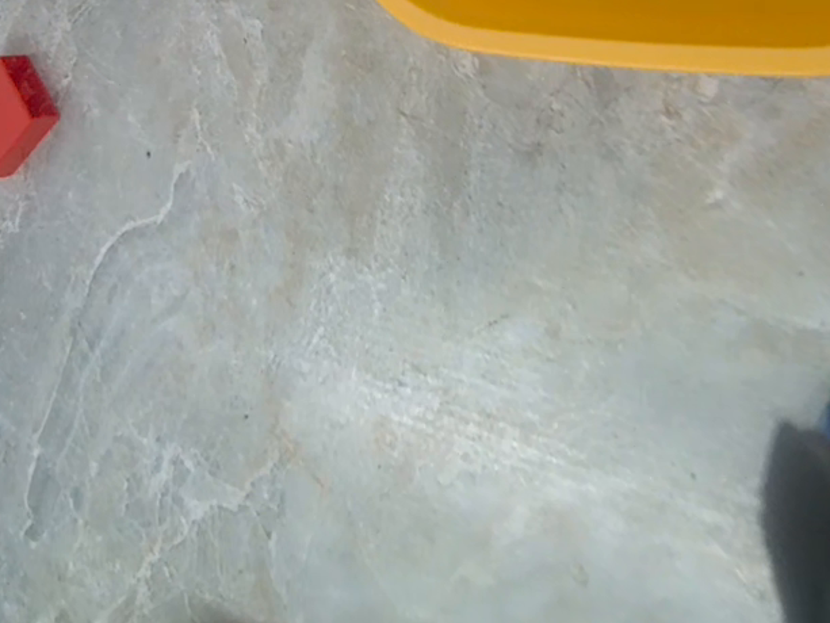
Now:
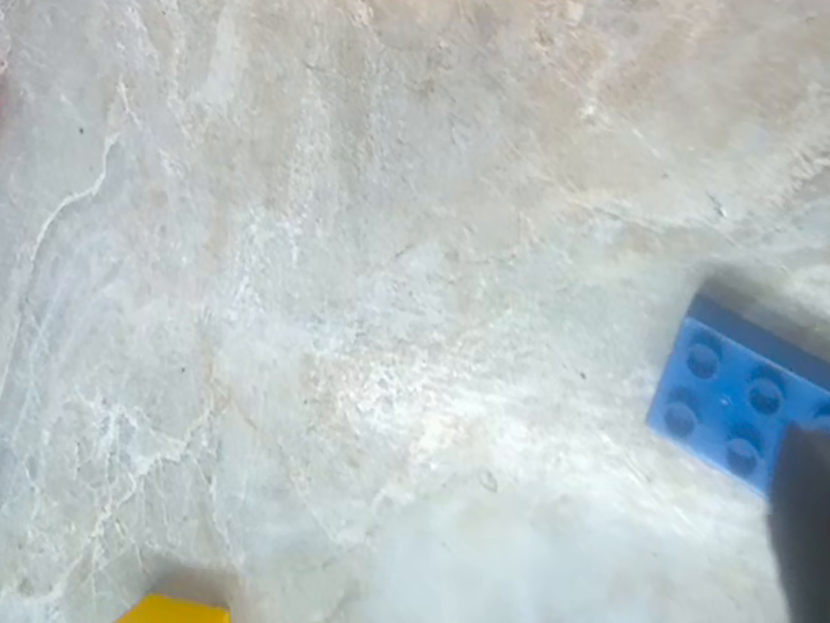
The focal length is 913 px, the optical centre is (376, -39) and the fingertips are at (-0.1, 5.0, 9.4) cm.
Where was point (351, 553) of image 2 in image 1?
out of view
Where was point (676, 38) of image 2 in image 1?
[823, 127]
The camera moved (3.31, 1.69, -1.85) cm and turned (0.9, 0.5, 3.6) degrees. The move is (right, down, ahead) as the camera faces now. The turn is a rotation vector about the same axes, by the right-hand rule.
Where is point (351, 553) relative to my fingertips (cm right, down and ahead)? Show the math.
Same point in image 1: out of view, so can't triangulate
Depth ≈ 30.6 cm
Right of the camera ≈ -0.8 cm
Down from the camera ≈ 18.6 cm
From the fingertips = (right, down, depth) - fingertips = (-0.8, 18.6, 30.6) - (-0.1, 5.0, 9.4) = (-0.7, 13.6, 21.2) cm
Between the fingers? no
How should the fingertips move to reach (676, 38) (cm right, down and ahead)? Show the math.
Same point in image 1: (823, 127)
Lens distortion: small
Corrected for the turn = (823, 127) rotated by (-0.9, -0.5, -3.6) degrees = (824, 113)
Shift in x = 824 - 676 = 148 px
Pixels from centre = 824 - 376 = 448 px
Depth = (focal length * move right - pixels from centre * move ahead) / shift = (913 * 3.31 - 448 * (-1.85)) / 148 = (3022.03 - (-828.8)) / 148 = 3850.83 / 148 = 26.0 cm
Right of the camera = (x - centre x) * depth / focal length = (676 - 376) * 26.0 / 913 = 8.5 cm
Down from the camera = (y - centre y) * depth / focal length = (38 - (-39)) * 26.0 / 913 = 2.2 cm
From the fingertips = (right, down, depth) - fingertips = (8.5, 2.2, 26.0) - (-0.1, 5.0, 9.4) = (8.6, -2.8, 16.6) cm
Between the fingers? no
